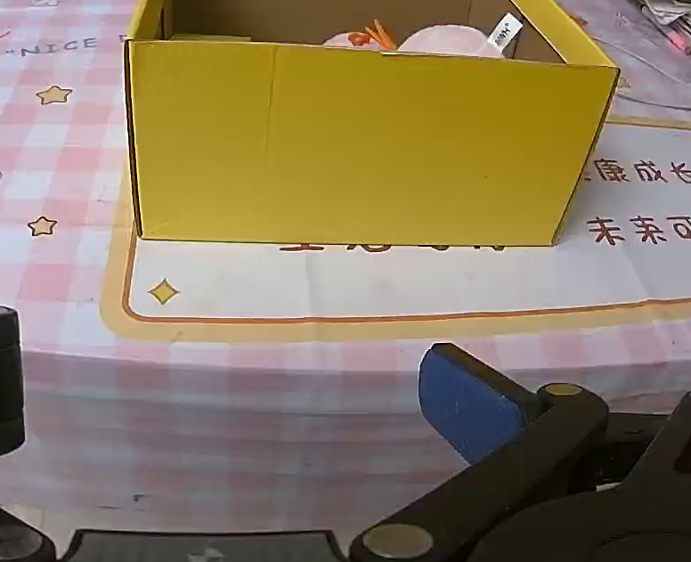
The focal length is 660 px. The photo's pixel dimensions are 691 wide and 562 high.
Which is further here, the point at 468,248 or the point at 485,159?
the point at 468,248

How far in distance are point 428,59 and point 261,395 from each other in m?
0.172

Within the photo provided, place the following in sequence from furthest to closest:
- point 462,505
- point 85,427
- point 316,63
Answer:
point 85,427
point 316,63
point 462,505

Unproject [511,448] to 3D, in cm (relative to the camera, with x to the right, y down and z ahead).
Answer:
(2.2, 2.1, 8.2)

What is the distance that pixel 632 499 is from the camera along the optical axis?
0.069m

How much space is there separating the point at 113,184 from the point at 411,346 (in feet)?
0.647

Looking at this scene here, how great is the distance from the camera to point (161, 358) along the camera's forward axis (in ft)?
0.973

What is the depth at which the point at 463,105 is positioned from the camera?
308 mm

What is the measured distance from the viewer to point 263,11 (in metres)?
0.467

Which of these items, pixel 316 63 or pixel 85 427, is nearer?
pixel 316 63

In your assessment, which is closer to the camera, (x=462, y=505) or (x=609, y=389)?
(x=462, y=505)

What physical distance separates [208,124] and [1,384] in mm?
238

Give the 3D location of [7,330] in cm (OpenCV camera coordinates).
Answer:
(-4.2, 0.7, 7.6)

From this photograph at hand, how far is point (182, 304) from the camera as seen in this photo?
1.052 feet

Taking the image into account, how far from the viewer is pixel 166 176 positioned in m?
0.317

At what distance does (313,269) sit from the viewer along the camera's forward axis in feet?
1.149

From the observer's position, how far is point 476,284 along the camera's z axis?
1.186 feet

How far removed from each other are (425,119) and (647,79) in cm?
40.0

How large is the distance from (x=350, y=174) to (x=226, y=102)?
0.243 feet

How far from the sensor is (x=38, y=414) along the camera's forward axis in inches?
12.13

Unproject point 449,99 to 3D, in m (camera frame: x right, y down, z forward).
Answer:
(0.051, -0.083, 0.303)

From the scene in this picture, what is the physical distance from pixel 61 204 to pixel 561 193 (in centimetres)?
28.5

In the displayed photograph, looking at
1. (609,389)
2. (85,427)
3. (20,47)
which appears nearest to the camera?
(85,427)
